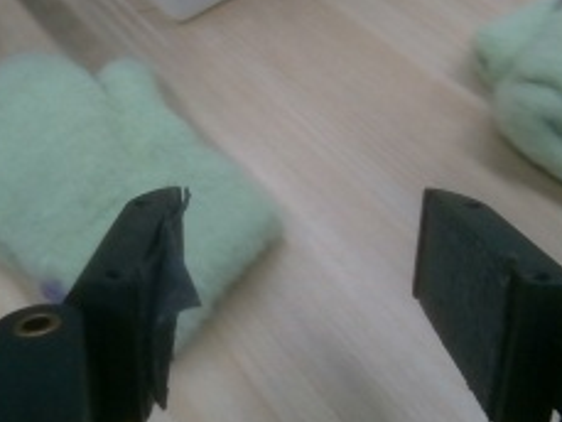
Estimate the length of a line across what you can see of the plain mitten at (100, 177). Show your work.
True size ≈ 6.6 cm
Endpoints: (22, 270), (165, 102)
Apparent size = √((165 − 22)² + (270 − 102)²) = 221 px
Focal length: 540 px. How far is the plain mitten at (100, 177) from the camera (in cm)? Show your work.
Distance from the camera = focal length × true size / apparent size = 540 × 6.6 / 221 = 16.1 cm
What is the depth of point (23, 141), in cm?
15.7
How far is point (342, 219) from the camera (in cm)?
16.5
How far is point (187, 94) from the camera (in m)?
0.198
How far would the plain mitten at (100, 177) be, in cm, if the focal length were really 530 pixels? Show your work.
Distance from the camera = focal length × true size / apparent size = 530 × 6.6 / 221 = 15.8 cm
